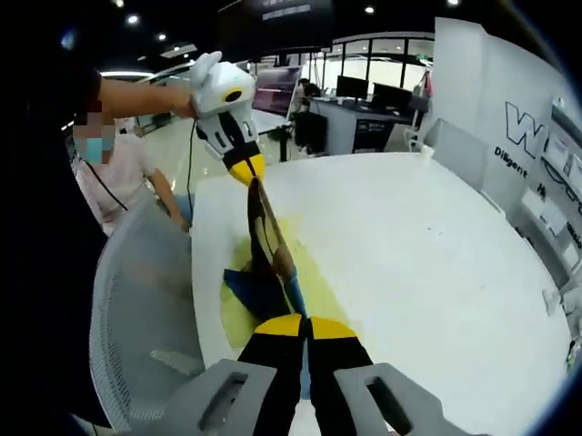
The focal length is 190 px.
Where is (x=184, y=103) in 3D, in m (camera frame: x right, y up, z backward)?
(-0.168, 0.178, -0.194)

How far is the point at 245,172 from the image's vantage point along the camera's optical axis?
0.247m

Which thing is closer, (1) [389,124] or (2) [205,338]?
(2) [205,338]

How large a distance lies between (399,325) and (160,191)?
3.651 feet

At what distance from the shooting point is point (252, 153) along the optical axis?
9.86 inches

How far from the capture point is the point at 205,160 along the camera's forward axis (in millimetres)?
2692

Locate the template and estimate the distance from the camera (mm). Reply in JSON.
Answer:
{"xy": [313, 272], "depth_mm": 352}

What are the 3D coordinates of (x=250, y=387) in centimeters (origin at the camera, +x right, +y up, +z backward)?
(-1.6, -5.2, -4.5)

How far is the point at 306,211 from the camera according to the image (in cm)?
48.4

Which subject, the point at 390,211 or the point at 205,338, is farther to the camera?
the point at 390,211

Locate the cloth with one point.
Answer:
(264, 237)

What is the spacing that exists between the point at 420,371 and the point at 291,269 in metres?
0.303

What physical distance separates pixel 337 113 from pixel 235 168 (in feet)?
7.656

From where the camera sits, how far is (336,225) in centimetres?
44.8

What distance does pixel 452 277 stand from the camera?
13.26 inches

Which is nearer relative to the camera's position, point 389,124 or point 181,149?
point 389,124

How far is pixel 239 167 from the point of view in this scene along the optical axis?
24.1 cm

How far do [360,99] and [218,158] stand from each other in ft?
10.459

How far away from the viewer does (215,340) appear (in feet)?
0.820
